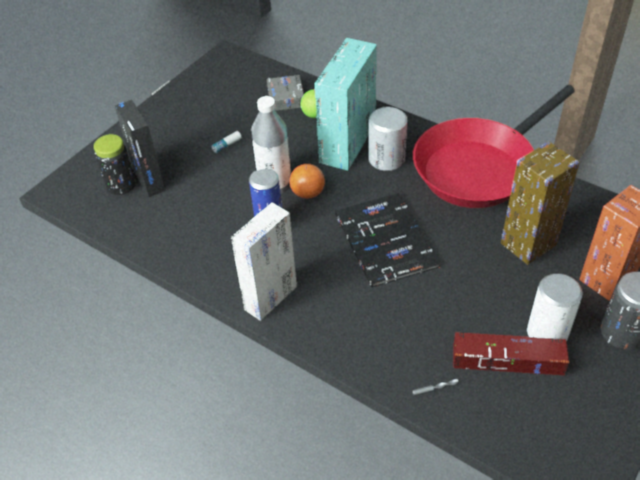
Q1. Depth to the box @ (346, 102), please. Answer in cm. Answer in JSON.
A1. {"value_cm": 147}

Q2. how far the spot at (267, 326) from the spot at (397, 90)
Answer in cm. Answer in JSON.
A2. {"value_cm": 204}

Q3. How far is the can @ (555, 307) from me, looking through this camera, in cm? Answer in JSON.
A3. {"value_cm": 121}

